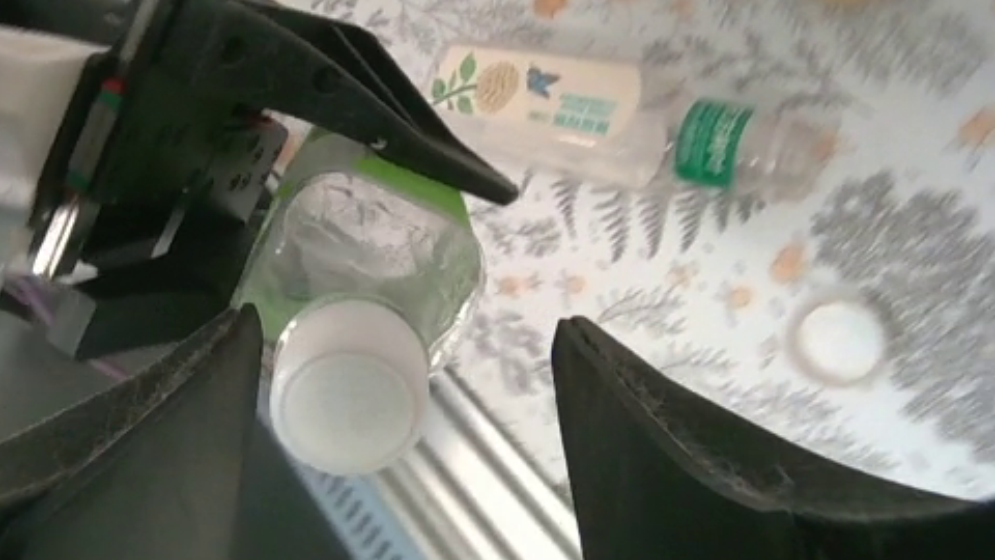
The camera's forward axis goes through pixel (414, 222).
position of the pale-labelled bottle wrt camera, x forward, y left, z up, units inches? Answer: (16.1, -2.6, 2.4)
